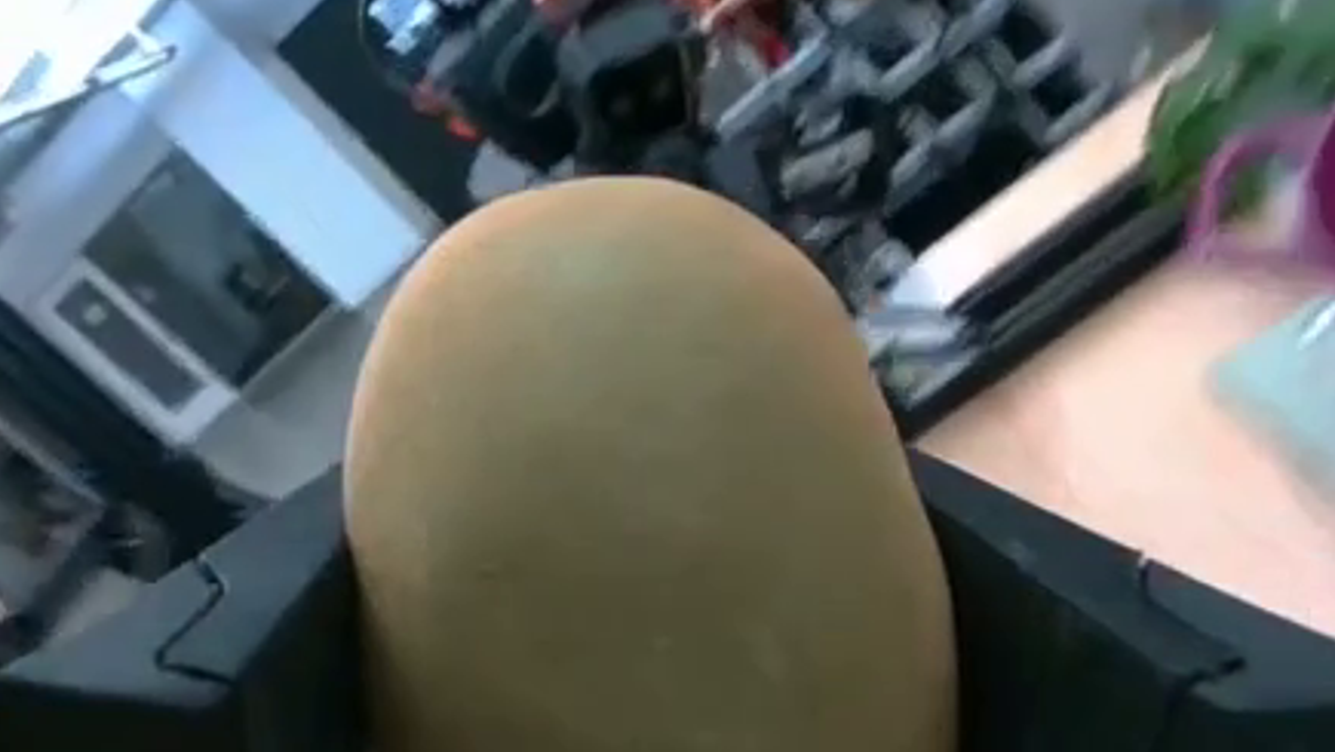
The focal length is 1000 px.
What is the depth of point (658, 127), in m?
0.43
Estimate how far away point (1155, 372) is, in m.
0.50
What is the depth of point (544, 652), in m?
0.07
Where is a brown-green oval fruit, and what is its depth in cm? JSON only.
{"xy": [658, 636], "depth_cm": 7.2}
